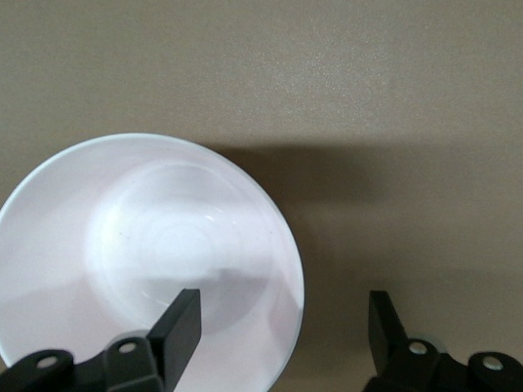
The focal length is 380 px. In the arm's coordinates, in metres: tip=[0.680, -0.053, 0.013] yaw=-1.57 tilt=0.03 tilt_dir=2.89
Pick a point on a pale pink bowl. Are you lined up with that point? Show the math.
Pale pink bowl: pixel (140, 246)
Where the gripper would land: (284, 305)
Offset right in the image ≈ -0.071 m
Offset up in the image ≈ 0.020 m
Image right, in the arm's axes = (cos(yaw), sin(yaw)) = (cos(-1.57), sin(-1.57)) = (0.001, -1.000)
Image up, in the arm's axes = (-sin(yaw), cos(yaw)) = (1.000, 0.001)
Move = offset right × image right + offset up × image up = -0.071 × (0.001, -1.000) + 0.020 × (1.000, 0.001) = (0.020, 0.071) m
New position = tip + move = (0.680, -0.053) + (0.020, 0.071) = (0.700, 0.018) m
Distance to move = √(0.020² + 0.071²) = 0.074 m
Lined up (within 0.02 m)? 0.074 ≥ 0.02, so no
